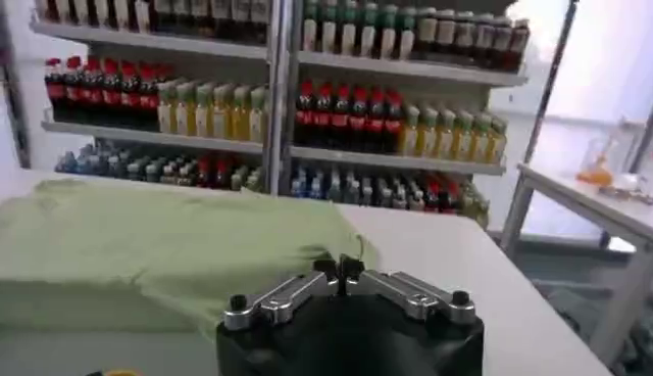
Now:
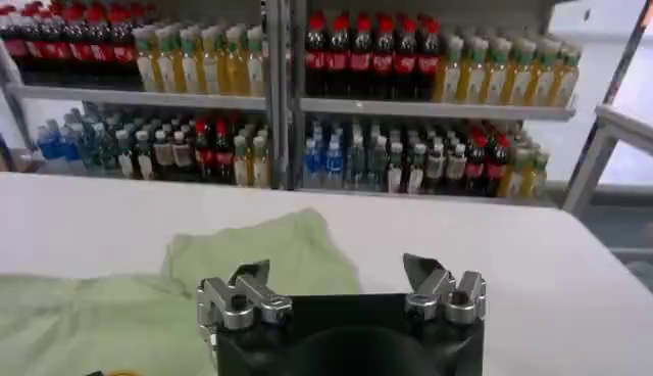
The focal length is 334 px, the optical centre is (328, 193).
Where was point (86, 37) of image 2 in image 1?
[118, 86]
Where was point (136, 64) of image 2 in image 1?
[156, 111]
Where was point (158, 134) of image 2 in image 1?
[166, 168]
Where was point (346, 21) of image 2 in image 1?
[329, 89]
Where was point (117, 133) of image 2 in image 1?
[128, 166]
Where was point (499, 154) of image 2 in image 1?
[450, 200]
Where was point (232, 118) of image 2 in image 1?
[228, 160]
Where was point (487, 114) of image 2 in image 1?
[438, 167]
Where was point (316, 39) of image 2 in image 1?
[306, 101]
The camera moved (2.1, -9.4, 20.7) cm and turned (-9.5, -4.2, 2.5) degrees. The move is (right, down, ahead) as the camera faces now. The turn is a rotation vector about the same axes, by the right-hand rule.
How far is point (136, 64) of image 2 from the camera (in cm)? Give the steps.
In image 1: (156, 111)
Lens distortion: small
Without the rotation = (156, 111) rotated by (9.5, 4.2, -2.5) degrees = (173, 61)
Parallax in x = 173 - 136 = 37 px
Pixels from centre = 173 - 328 = -155 px
Depth = (focal length * move right - pixels from centre * move ahead) / parallax = (334 * 2.1 - (-155) * 20.7) / 37 = (701.4 - (-3208.5)) / 37 = 3909.9 / 37 = 105.7 cm
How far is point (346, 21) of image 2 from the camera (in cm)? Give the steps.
In image 1: (329, 89)
Lens distortion: small
Without the rotation = (329, 89) rotated by (9.5, 4.2, -2.5) degrees = (348, 23)
Parallax in x = 348 - 346 = 2 px, too small to triangulate
Depth by eye ≈ 102.7 cm
